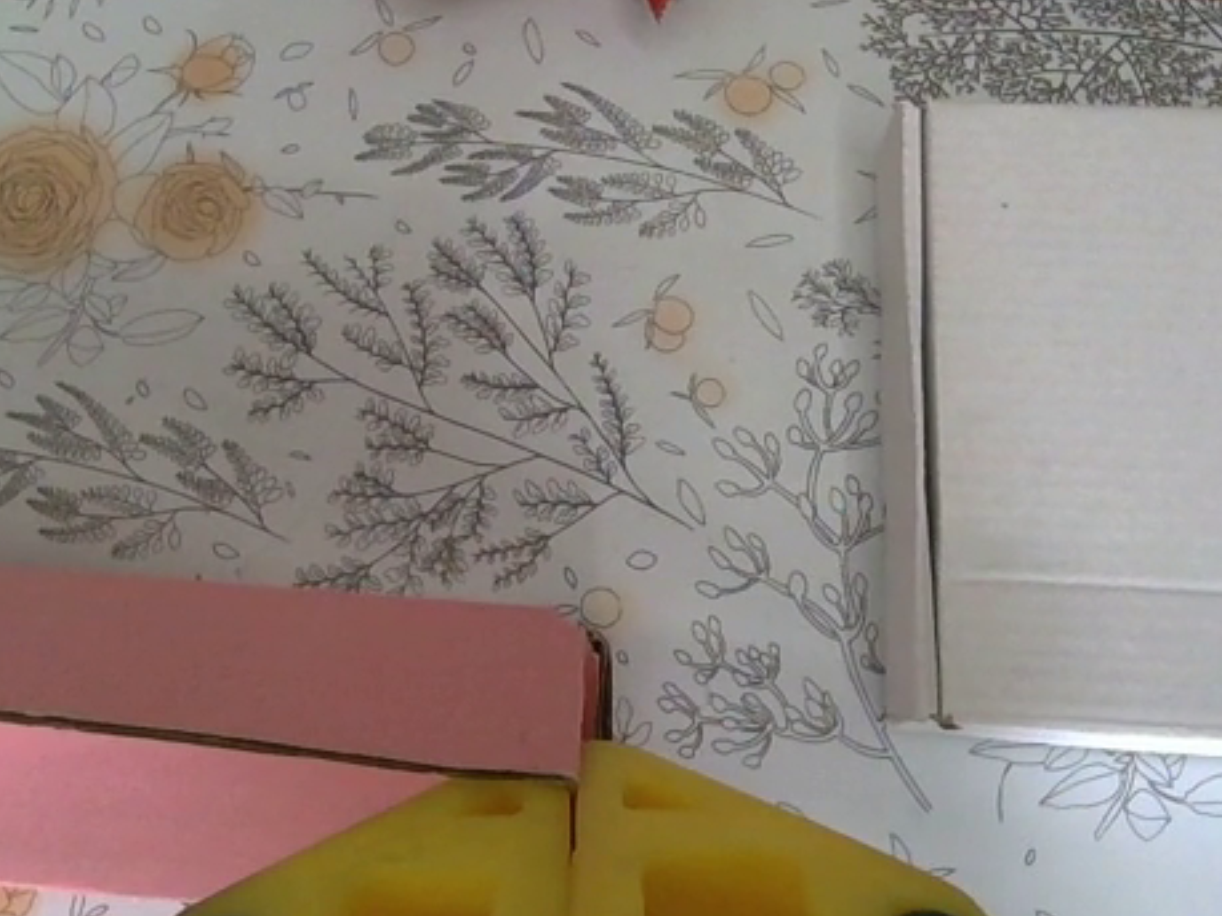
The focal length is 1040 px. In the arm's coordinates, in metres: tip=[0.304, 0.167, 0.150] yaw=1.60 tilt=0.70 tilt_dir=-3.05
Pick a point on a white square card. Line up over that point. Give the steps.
White square card: at (1148, 438)
Spot straight below the gripper: (600, 733)
Offset right in the image ≈ 0.111 m
Offset up in the image ≈ 0.055 m
Image right, in the arm's axes = (cos(yaw), sin(yaw)) = (cos(1.60), sin(1.60)) = (-0.029, 1.000)
Image up, in the arm's axes = (-sin(yaw), cos(yaw)) = (-1.000, -0.029)
Move = offset right × image right + offset up × image up = 0.111 × (-0.029, 1.000) + 0.055 × (-1.000, -0.029) = (-0.058, 0.109) m
Goal = tip + move = (0.304, 0.167) + (-0.058, 0.109) = (0.246, 0.276) m
Length of the move = √((-0.058)² + 0.109²) = 0.123 m
Already lined up (within 0.02 m)? 0.123 ≥ 0.02, so no
